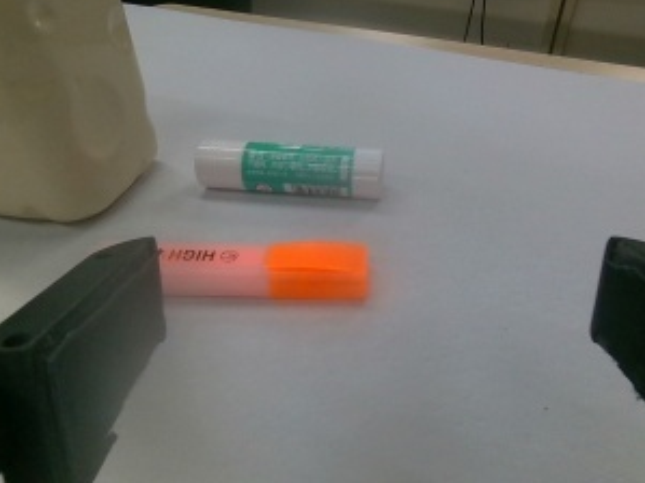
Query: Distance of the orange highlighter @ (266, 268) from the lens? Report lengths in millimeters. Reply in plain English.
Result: The depth of the orange highlighter @ (266, 268) is 184 millimeters.
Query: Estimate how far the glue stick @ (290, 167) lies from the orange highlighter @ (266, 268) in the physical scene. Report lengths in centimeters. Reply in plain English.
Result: The glue stick @ (290, 167) lies at a distance from the orange highlighter @ (266, 268) of about 6.8 centimeters.
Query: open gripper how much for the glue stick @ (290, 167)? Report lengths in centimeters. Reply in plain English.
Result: The glue stick @ (290, 167) is roughly 2.4 centimeters across.
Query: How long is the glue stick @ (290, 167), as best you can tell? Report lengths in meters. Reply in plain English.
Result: The longest measurement of the glue stick @ (290, 167) is around 0.097 meters.
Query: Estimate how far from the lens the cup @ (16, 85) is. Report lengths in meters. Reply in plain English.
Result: The cup @ (16, 85) is at a depth of 0.181 meters.
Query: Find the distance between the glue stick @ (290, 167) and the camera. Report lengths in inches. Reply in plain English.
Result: The glue stick @ (290, 167) sits 9.2 inches from the camera.
